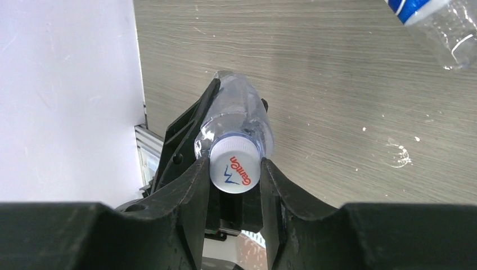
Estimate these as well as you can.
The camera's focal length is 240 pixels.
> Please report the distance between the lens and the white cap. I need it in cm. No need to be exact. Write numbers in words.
Fourteen centimetres
